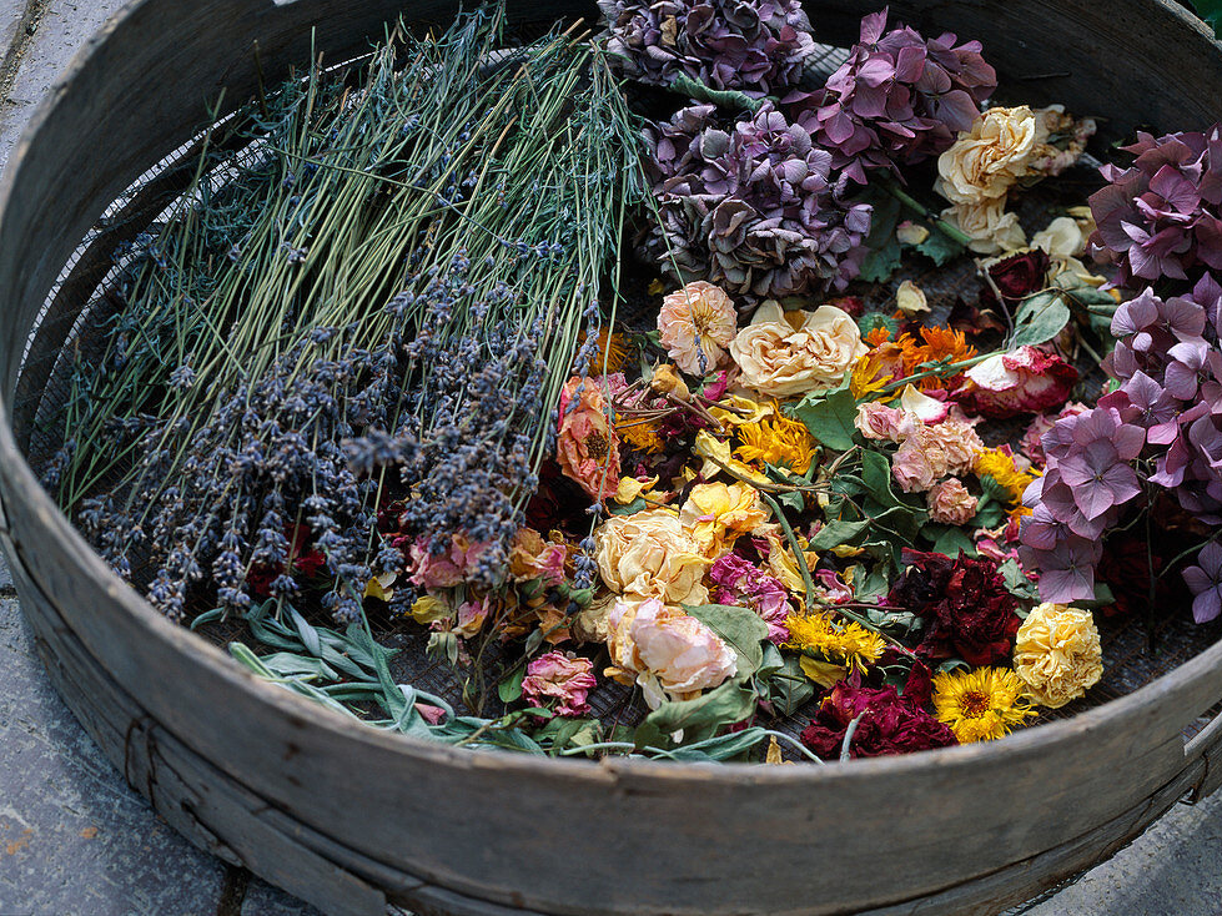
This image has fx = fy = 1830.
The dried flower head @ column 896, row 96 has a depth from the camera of 909 mm.
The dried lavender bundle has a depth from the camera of 788 mm.
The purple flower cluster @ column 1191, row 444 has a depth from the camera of 802 mm.
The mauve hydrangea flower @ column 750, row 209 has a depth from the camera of 865 mm.
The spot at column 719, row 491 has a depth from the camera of 823 mm.
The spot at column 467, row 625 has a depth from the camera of 768 mm.
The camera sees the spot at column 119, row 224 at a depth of 823 mm.
